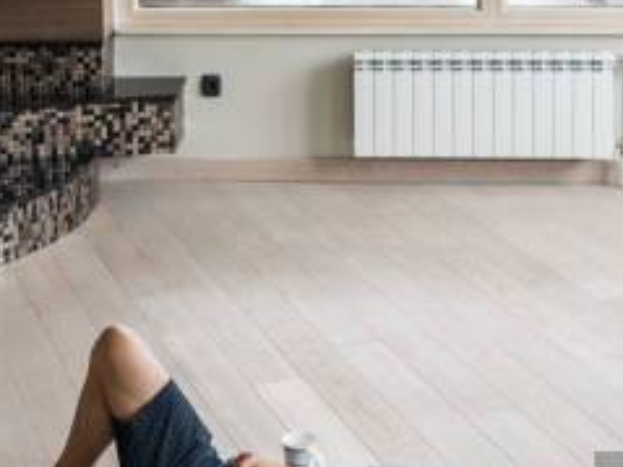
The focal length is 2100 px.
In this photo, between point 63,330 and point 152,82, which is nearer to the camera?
point 63,330

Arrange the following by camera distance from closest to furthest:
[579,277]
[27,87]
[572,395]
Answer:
1. [572,395]
2. [579,277]
3. [27,87]

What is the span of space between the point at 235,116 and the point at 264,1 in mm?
455

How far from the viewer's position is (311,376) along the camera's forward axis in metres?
5.53

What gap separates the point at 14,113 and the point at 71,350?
187 centimetres

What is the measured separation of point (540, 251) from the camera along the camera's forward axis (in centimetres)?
697

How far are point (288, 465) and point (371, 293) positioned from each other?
6.56 ft

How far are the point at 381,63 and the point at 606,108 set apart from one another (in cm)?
86

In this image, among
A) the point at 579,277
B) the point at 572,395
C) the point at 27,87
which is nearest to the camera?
the point at 572,395

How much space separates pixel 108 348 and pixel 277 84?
159 inches

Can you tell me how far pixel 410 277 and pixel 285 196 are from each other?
1.35 meters

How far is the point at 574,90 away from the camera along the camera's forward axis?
26.0 ft

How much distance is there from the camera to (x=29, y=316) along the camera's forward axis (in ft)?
20.2

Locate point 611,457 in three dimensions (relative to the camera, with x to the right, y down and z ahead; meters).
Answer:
(0.69, 0.52, 4.81)

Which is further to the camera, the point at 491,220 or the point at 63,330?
the point at 491,220

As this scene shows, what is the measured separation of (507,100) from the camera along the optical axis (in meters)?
7.95

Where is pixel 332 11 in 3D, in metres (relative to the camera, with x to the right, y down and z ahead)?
(0.08, -0.84, 8.10)

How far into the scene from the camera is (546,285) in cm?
651

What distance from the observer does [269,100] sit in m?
8.10

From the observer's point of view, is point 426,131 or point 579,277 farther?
point 426,131

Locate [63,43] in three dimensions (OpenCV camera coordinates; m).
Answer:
(-0.90, -0.69, 7.84)

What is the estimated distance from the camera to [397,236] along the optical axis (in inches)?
284

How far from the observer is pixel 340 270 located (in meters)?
6.75
